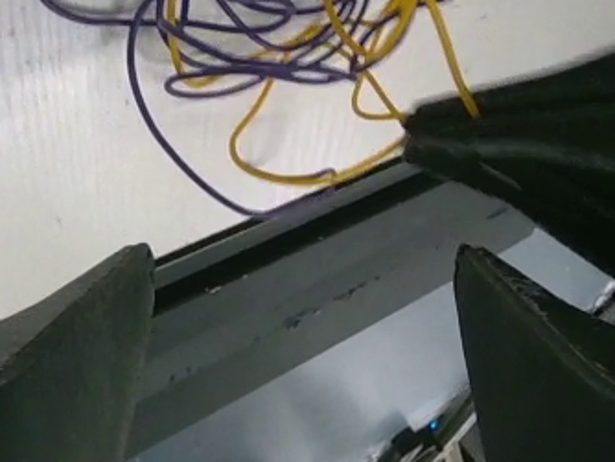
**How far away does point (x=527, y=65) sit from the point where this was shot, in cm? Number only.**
32.3

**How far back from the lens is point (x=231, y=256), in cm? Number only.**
29.9

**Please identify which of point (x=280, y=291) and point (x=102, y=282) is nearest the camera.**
point (x=102, y=282)

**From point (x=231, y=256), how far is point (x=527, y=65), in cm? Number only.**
15.9

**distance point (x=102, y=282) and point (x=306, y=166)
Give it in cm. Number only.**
16.4

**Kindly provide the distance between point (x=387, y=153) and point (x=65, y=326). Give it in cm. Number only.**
22.2

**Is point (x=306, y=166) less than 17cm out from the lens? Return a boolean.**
False

